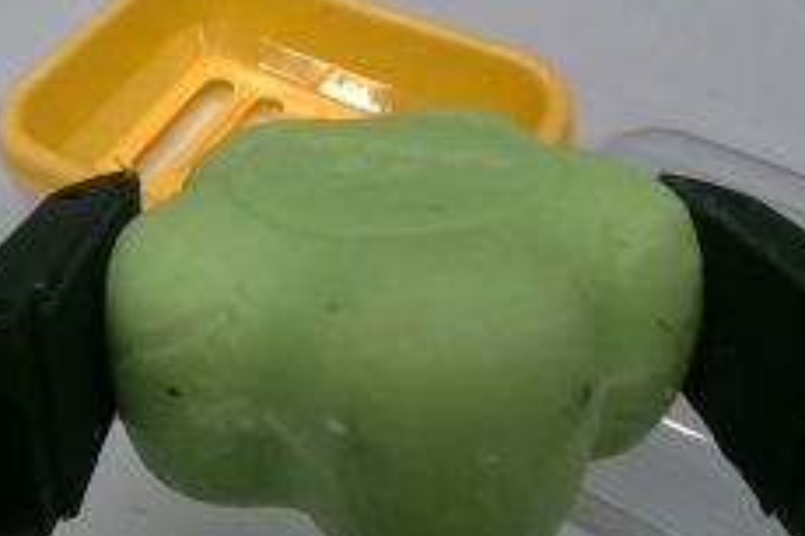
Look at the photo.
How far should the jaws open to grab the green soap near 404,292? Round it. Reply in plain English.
The true width of the green soap near 404,292 is 6 cm.
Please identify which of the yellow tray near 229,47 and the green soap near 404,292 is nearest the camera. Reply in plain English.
Looking at the yellow tray near 229,47 and the green soap near 404,292, the camera sits closer to the green soap.
